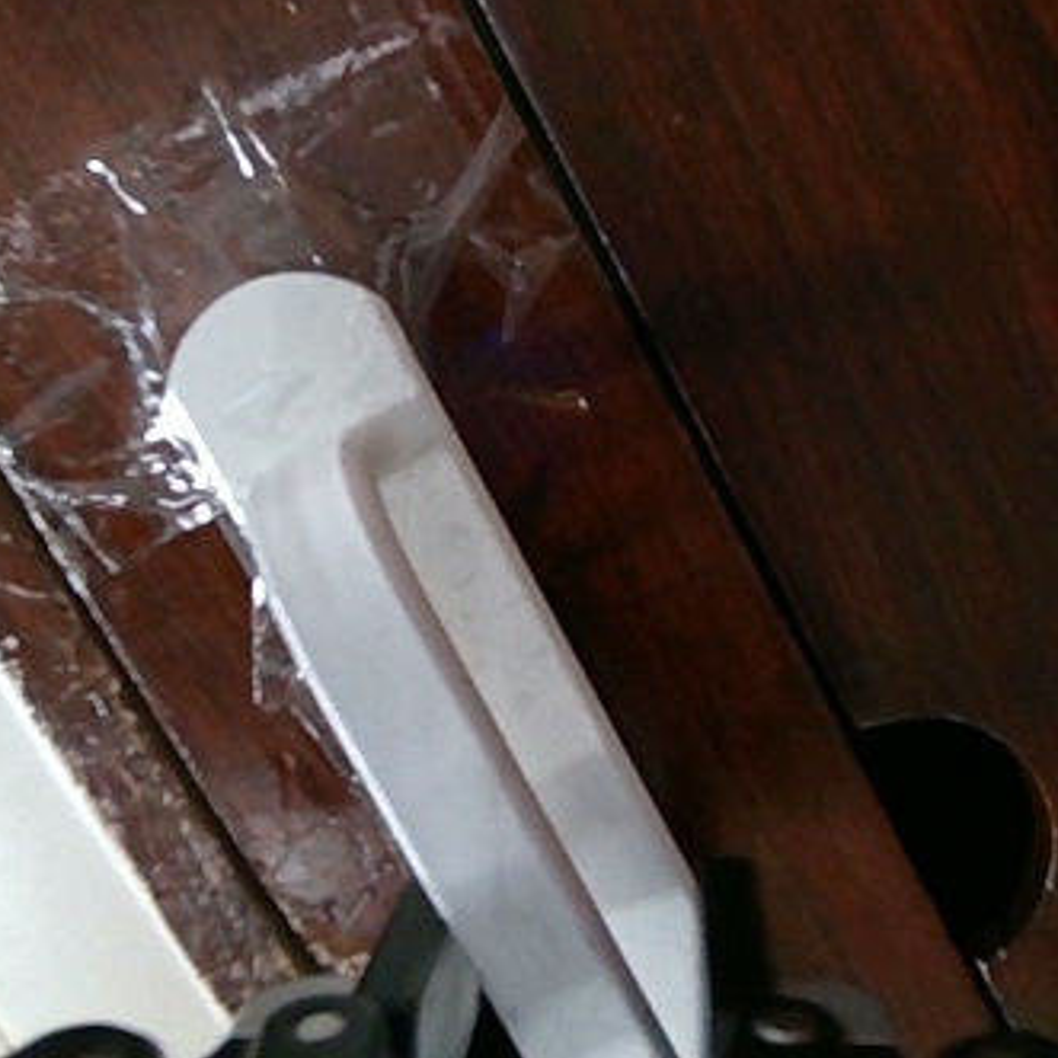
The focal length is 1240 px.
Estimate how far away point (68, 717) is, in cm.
16.3
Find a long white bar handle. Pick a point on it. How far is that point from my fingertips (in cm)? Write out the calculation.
Where the fingertips would meet: at (565, 858), depth ≈ 16.3 cm
Long white bar handle: at (426, 637), depth ≈ 13.2 cm
Ahead = object depth - fingertip depth = 13.2 - 16.3 = -3.1 cm
Right of the fingertips ≈ -1.2 cm
Down from the fingertips ≈ -3.4 cm
Distance = √(ahead² + right² + down²) = √((-3.1)² + (-1.2)² + (-3.4)²) = 4.8 cm
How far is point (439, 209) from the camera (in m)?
0.156
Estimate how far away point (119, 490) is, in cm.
15.8
